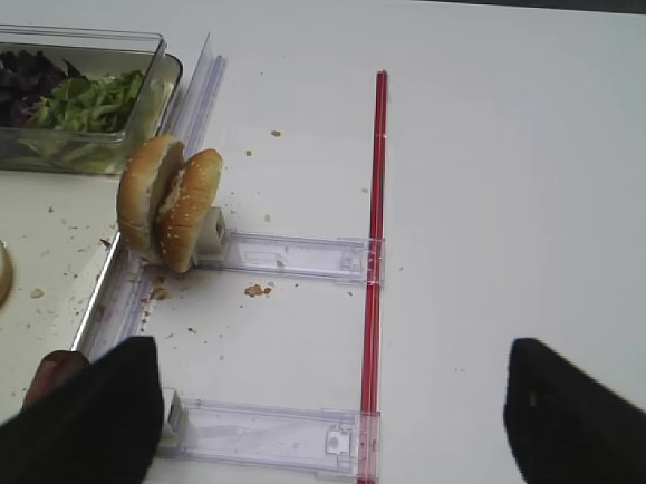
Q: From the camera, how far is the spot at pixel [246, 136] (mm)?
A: About 488 mm from the camera.
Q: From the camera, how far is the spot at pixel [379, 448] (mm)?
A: About 329 mm from the camera.
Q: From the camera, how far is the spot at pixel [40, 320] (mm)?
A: About 377 mm from the camera.
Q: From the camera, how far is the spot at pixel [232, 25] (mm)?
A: About 591 mm from the camera.
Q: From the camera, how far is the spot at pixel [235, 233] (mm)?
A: About 422 mm from the camera.
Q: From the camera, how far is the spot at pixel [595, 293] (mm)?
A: About 399 mm from the camera.
